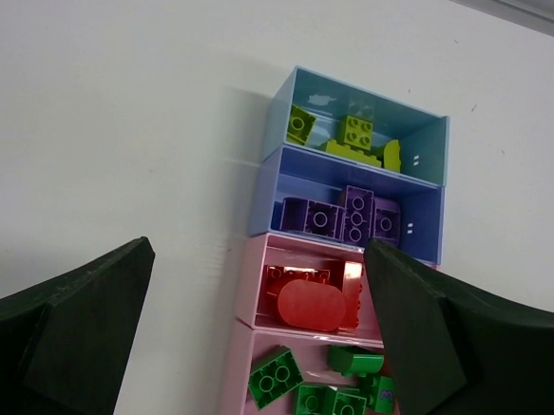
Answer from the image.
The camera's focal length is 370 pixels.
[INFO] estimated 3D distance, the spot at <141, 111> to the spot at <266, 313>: 22 centimeters
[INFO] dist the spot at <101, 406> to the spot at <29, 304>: 4 centimeters
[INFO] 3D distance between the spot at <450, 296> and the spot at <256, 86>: 34 centimeters
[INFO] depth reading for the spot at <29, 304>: 8 centimeters
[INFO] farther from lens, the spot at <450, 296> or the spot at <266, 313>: the spot at <266, 313>
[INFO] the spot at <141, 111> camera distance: 34 centimeters
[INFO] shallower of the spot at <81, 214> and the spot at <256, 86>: the spot at <81, 214>
